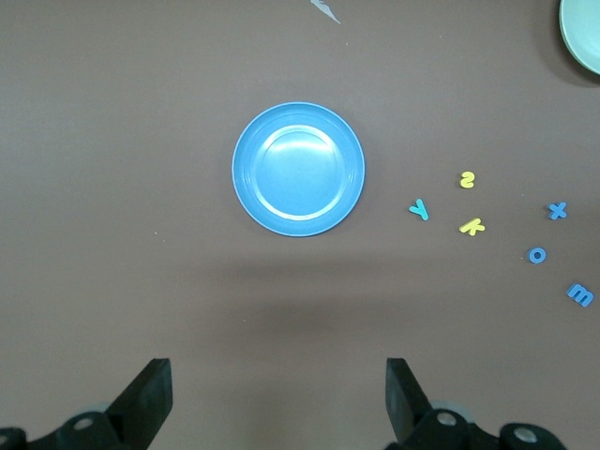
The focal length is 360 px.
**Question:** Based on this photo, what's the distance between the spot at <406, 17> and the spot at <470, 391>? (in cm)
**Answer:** 60

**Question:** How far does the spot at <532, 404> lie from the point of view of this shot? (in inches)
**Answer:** 24

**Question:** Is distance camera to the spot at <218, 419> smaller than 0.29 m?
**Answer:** no

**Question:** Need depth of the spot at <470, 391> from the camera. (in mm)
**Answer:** 601

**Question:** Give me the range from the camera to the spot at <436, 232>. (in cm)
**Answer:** 57

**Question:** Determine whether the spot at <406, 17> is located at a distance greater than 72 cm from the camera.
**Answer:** no

